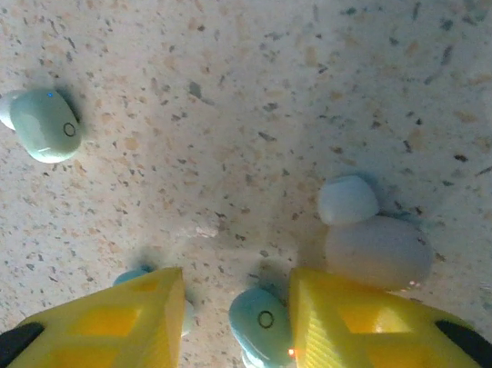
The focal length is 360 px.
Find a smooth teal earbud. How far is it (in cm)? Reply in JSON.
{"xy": [38, 114], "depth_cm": 9.5}
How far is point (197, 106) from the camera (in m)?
0.09
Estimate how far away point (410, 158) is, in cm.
7.4
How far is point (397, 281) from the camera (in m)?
0.07
